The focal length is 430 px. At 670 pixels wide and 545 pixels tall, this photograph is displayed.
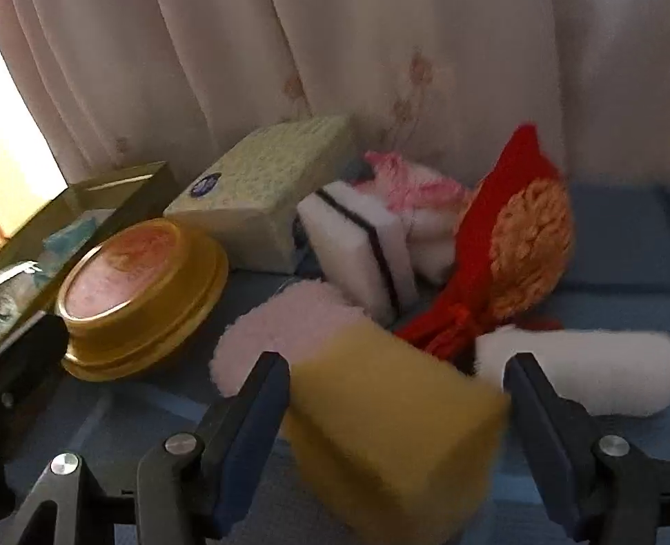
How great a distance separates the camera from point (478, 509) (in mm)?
123

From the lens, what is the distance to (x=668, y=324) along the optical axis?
5.90 inches

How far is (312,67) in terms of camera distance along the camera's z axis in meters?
0.285

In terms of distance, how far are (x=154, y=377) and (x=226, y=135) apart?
0.220 m

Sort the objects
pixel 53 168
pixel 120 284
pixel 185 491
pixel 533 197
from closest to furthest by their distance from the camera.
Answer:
pixel 185 491
pixel 533 197
pixel 120 284
pixel 53 168

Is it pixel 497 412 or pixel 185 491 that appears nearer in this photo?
pixel 185 491

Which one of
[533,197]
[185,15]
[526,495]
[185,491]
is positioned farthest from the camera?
[185,15]

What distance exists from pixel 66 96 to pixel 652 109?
1.694ft

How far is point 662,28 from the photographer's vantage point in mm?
160

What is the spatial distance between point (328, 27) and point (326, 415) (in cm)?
25.0

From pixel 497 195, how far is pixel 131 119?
0.355 metres

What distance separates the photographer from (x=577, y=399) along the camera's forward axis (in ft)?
0.413

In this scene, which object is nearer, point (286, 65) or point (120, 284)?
point (120, 284)

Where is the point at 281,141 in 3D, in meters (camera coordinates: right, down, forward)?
(-0.040, -0.092, 0.291)

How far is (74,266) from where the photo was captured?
0.258 m

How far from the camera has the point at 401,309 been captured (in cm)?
20.4

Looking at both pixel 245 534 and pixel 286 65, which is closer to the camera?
pixel 245 534

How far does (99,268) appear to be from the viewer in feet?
0.748

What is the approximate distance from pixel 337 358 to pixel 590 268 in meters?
0.151

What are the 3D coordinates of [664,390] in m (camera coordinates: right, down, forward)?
(0.113, 0.044, 0.111)

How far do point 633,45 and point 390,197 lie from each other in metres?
0.176

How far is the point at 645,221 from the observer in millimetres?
203

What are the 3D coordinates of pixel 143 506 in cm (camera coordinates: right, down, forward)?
(-3.4, 4.0, 6.0)
